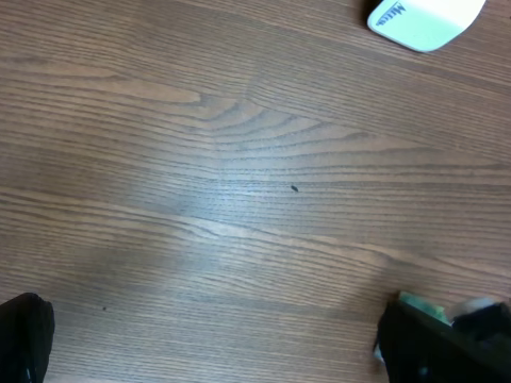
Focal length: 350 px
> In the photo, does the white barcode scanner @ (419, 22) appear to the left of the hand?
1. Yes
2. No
2
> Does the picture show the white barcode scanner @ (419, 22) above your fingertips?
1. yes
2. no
1
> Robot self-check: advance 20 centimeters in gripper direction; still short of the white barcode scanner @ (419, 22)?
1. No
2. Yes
2
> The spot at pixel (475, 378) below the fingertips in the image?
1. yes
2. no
1
